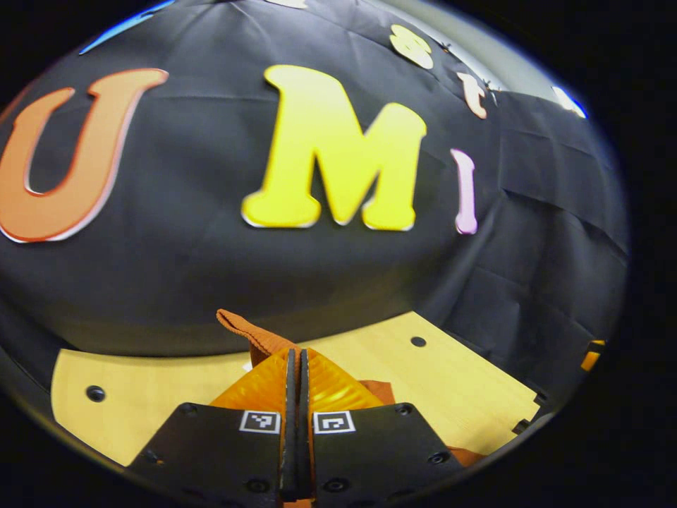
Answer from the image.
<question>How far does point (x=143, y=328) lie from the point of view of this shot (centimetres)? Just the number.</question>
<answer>23.9</answer>
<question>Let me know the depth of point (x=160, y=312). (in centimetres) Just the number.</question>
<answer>24.6</answer>
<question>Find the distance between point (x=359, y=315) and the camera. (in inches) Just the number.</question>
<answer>21.3</answer>
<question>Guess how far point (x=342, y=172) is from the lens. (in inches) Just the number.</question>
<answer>13.0</answer>
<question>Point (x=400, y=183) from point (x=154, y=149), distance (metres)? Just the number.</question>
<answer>0.406</answer>
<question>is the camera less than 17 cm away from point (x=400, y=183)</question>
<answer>nope</answer>
